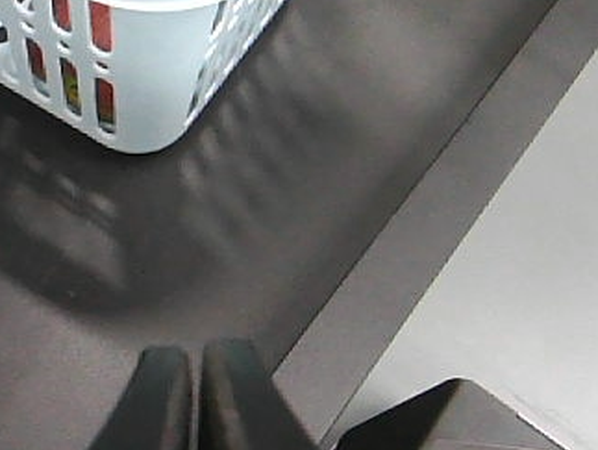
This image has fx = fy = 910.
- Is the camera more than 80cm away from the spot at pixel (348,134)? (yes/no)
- no
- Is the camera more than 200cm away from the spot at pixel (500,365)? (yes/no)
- no
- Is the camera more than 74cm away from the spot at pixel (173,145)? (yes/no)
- no
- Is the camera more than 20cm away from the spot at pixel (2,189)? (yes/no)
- yes
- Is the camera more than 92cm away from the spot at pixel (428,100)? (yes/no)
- no
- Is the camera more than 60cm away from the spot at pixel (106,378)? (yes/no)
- no
